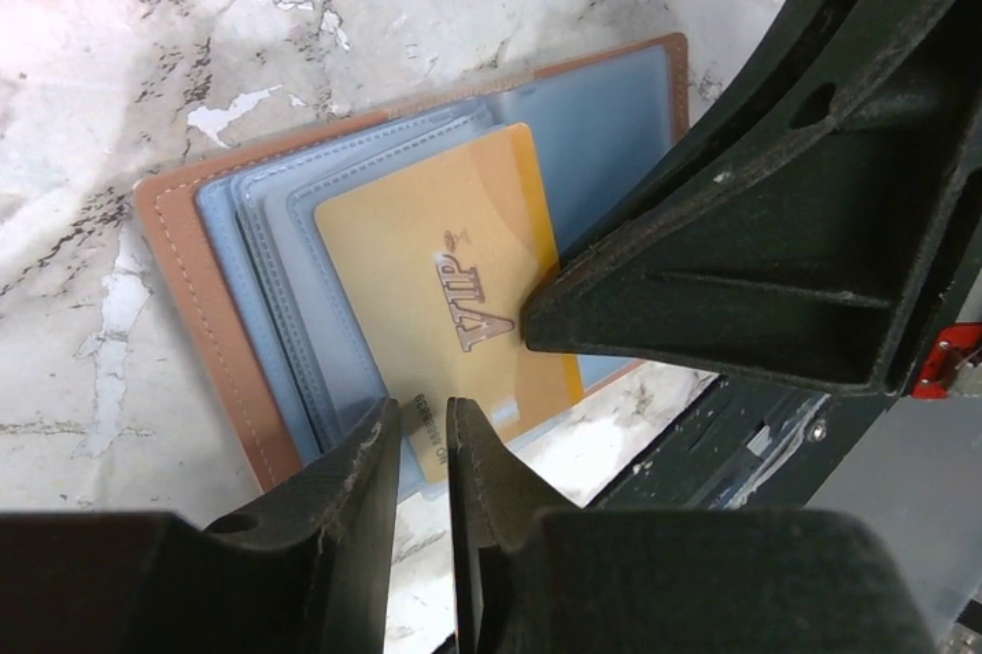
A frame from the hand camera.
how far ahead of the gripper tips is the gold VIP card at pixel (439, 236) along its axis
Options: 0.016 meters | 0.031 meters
0.031 meters
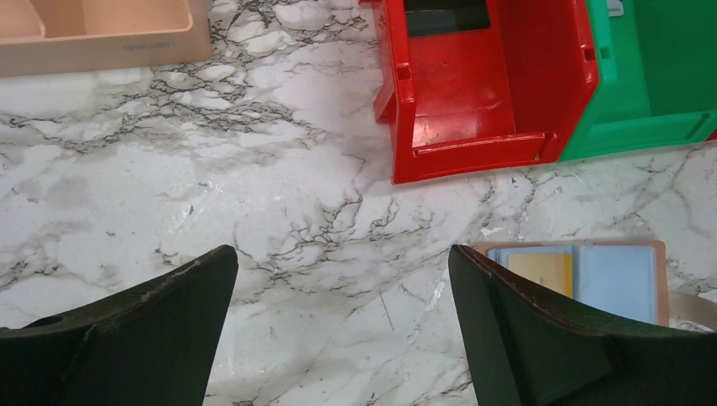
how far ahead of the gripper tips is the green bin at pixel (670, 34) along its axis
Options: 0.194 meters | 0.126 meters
0.194 meters
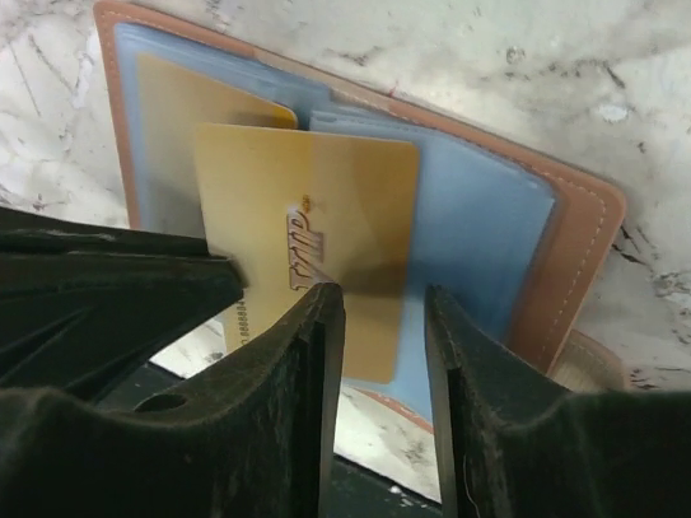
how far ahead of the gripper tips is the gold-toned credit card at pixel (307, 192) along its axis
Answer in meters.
0.014 meters
